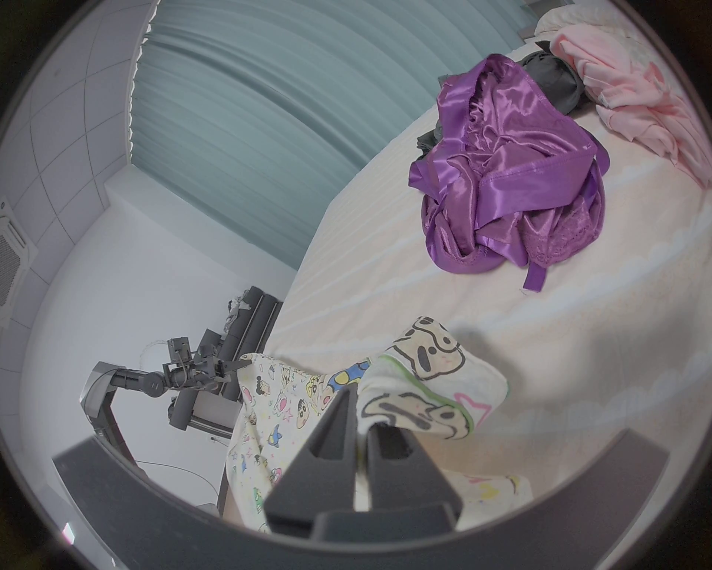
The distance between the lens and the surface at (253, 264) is 2.13 m.
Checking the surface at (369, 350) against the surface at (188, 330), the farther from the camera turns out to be the surface at (188, 330).
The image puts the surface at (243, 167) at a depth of 1.39 m.
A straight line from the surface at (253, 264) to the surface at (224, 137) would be 1.39 m long.
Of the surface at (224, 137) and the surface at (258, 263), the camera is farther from the surface at (258, 263).
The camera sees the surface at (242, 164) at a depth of 1.36 m.
